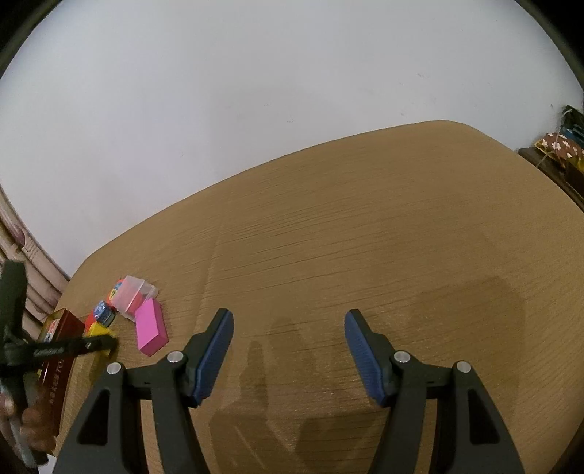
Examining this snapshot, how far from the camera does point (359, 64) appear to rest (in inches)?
12.53

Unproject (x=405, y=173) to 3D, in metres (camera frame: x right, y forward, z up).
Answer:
(0.154, 0.259, 0.100)

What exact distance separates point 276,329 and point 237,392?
0.196 feet

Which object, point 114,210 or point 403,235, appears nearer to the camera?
point 403,235

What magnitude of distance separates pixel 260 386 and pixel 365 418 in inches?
2.96

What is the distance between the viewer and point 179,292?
0.241m

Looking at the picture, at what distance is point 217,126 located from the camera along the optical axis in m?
0.389

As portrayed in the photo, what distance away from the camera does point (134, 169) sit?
0.428 meters

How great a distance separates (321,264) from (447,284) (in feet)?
0.363

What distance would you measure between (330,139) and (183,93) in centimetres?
32.2

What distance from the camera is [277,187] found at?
341 mm

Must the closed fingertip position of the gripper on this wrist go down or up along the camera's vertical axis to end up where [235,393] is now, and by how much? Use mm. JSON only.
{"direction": "down", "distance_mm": 70}

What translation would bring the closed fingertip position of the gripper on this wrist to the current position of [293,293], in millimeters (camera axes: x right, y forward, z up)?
(2, 59, -1)

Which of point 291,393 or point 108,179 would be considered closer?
point 291,393

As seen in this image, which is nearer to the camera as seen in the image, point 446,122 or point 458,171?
point 458,171

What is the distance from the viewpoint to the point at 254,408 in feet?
0.409

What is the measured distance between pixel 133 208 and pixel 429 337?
0.651m

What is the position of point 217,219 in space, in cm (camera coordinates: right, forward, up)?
(-11.2, 33.4, 4.5)

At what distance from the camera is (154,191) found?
1.537 ft

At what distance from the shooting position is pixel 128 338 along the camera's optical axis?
0.212 m

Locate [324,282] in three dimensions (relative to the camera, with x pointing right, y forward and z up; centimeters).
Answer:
(2.9, 18.5, -2.8)

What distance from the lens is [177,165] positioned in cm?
43.5

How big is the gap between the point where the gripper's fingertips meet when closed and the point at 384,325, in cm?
6.7

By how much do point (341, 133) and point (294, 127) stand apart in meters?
0.099

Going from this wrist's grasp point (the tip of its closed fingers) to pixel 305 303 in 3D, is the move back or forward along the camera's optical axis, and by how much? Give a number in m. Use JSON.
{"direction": "forward", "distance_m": 0.047}

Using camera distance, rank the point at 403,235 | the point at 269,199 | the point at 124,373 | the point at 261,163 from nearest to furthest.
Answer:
the point at 124,373 < the point at 403,235 < the point at 269,199 < the point at 261,163

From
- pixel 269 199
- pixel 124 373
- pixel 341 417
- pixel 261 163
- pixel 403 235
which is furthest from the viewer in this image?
pixel 261 163
